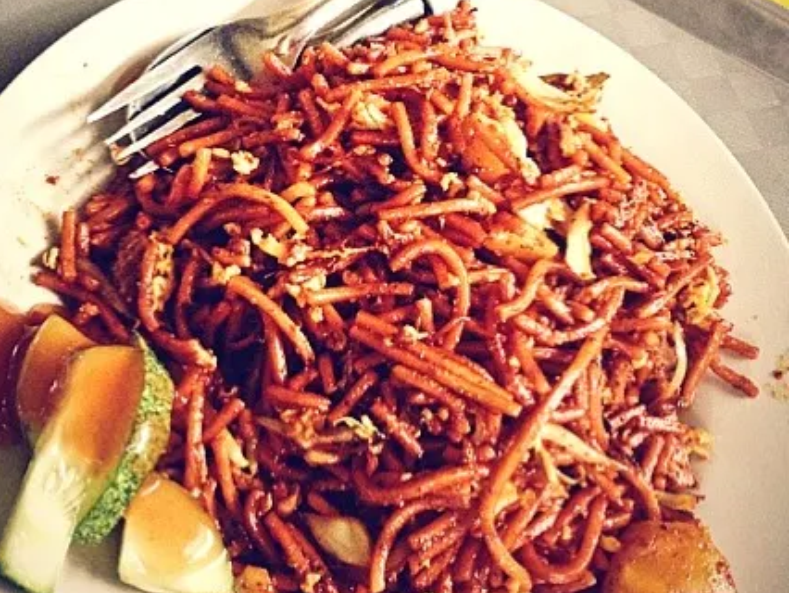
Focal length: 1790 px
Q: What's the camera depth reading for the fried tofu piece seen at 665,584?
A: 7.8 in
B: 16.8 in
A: B
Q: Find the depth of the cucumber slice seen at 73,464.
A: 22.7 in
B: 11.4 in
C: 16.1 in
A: C
